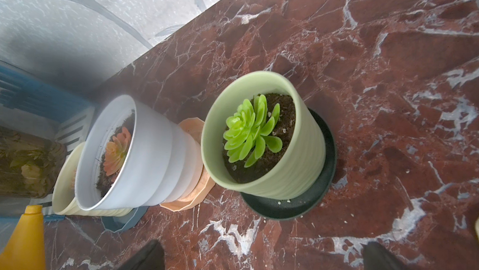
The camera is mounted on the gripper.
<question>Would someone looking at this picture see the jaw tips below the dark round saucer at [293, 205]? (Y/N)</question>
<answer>Y.</answer>
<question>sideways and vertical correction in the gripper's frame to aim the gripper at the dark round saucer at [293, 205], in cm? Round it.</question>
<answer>Move the gripper 3cm right and 9cm down.</answer>
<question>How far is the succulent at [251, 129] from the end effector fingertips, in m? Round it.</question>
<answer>I'd put it at 0.11m.</answer>
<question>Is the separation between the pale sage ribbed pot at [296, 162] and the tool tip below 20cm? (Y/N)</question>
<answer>Y</answer>
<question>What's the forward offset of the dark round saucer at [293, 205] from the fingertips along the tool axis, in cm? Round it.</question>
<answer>Approximately 11cm.</answer>
